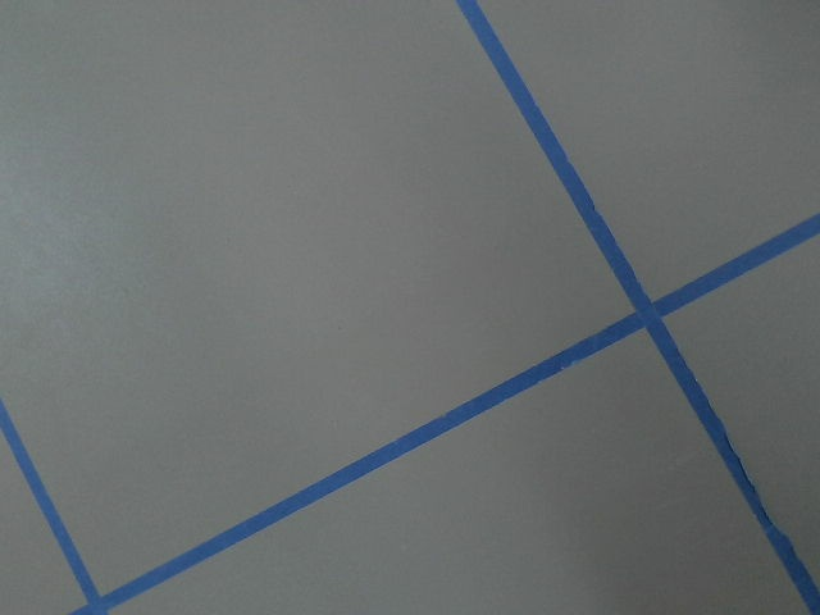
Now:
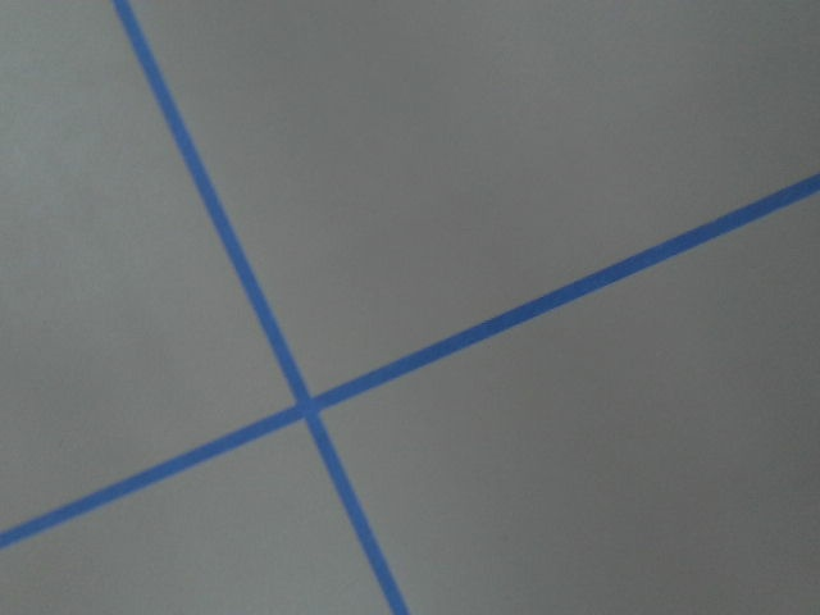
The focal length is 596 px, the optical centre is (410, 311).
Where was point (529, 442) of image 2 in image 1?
out of view
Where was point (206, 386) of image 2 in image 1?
out of view
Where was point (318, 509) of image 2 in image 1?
out of view
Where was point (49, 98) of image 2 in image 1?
out of view
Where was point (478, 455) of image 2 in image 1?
out of view
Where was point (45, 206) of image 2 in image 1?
out of view
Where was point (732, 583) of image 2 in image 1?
out of view
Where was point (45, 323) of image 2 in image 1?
out of view
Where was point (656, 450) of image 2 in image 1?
out of view
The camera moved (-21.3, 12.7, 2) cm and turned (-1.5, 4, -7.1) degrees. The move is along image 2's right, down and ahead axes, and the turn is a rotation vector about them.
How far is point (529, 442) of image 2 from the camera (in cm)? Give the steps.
In image 1: out of view, so can't triangulate
Depth by eye ≈ 35.6 cm
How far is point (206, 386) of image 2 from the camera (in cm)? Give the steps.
In image 1: out of view, so can't triangulate
Depth by eye ≈ 37.1 cm
